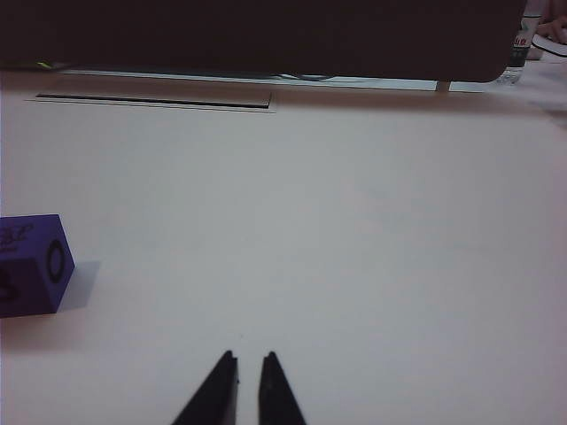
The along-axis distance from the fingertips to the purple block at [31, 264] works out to 0.133 meters.
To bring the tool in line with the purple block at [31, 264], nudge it left.
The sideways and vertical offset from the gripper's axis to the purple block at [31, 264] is 0.154 meters to the left and 0.079 meters down.
